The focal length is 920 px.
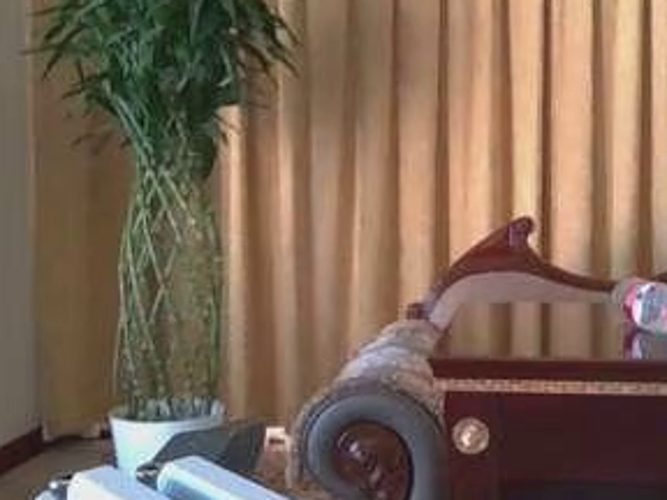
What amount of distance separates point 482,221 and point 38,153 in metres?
1.637

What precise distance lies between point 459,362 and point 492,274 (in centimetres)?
155.9

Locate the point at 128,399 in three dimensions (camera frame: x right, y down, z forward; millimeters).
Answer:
(-575, 425, 2688)

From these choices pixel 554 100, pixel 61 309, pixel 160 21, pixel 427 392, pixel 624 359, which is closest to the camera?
pixel 624 359

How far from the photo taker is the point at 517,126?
3.121 m

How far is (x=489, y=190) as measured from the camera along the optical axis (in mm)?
3170

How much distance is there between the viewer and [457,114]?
10.396 feet

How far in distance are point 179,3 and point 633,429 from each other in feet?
6.229

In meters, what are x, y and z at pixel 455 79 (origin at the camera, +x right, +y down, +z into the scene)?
(0.431, -0.599, 3.158)

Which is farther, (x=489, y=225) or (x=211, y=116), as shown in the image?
(x=489, y=225)

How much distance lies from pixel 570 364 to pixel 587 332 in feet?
0.512

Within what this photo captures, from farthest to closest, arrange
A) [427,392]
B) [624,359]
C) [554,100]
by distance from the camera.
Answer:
[554,100] > [427,392] > [624,359]

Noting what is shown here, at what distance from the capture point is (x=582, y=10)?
3031 millimetres

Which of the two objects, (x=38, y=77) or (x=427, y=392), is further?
(x=38, y=77)

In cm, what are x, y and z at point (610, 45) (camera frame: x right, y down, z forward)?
(95.5, -70.8, 303.5)

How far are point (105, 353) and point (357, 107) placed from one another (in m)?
1.297

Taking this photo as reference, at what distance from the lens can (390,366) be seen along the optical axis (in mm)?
1987

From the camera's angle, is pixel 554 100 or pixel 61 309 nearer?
pixel 554 100

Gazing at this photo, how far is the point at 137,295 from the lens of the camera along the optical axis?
266.9 cm

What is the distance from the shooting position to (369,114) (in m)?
3.226

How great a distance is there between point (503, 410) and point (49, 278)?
8.815ft

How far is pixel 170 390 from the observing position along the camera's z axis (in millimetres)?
2757

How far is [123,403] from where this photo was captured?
2698 millimetres
